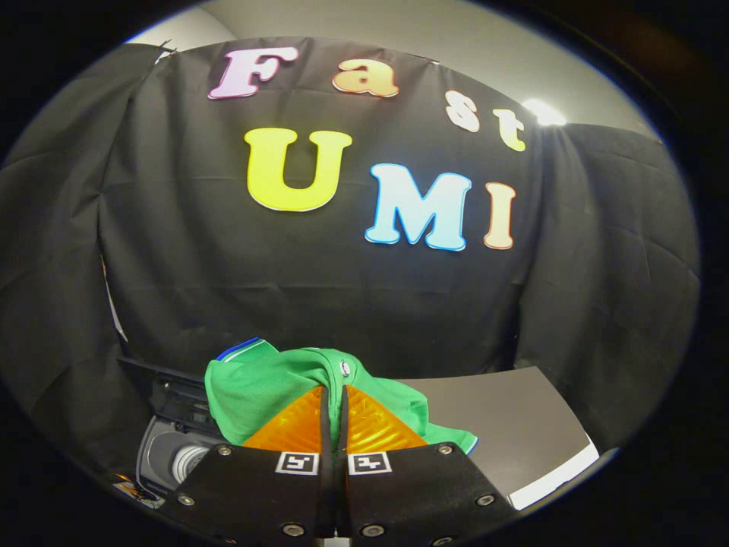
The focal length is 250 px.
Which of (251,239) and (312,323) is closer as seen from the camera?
(251,239)

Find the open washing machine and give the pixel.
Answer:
(171,452)

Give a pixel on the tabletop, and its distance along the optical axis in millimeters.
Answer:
[517,425], 261 millimeters

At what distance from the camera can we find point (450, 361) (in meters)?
1.00

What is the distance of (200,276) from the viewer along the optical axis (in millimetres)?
631

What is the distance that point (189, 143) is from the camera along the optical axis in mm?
486

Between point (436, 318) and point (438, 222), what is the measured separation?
0.41 meters

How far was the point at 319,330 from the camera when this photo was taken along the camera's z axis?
32.31 inches

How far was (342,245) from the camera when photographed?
77.6 centimetres

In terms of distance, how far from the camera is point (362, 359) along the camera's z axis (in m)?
0.89

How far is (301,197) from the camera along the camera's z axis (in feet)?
2.30

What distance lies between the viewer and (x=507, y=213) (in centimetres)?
84.9

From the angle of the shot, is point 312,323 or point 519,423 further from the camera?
point 312,323

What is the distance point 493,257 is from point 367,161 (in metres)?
0.62

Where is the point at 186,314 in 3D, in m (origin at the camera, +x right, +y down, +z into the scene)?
(-0.554, 0.144, 0.624)

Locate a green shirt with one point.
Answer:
(274,384)

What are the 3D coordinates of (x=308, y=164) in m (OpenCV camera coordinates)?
(-0.160, -0.380, 0.672)

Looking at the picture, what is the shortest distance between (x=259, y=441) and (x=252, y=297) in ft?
2.38

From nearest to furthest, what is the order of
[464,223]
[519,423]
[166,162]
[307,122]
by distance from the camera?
1. [519,423]
2. [166,162]
3. [307,122]
4. [464,223]

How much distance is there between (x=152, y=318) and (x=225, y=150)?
2.091 ft
